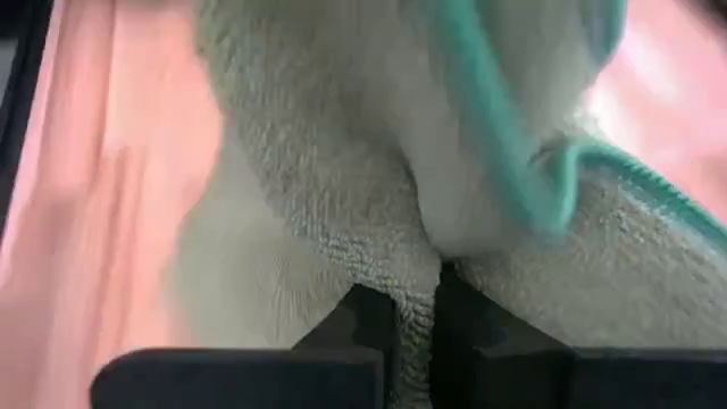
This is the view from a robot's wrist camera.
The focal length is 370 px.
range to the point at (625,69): 36.4 centimeters.
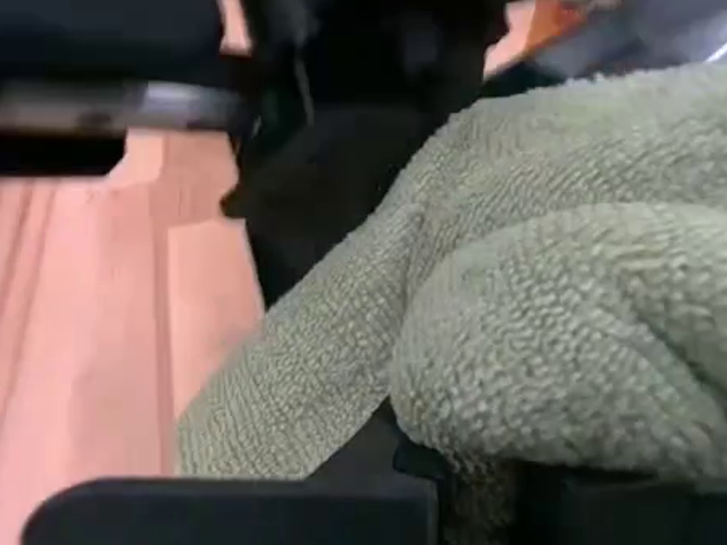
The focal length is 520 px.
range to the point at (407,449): 6.4 centimeters.
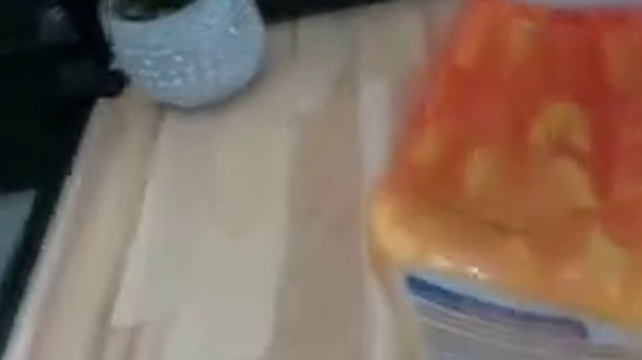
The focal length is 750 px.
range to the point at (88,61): 58.7 centimeters.
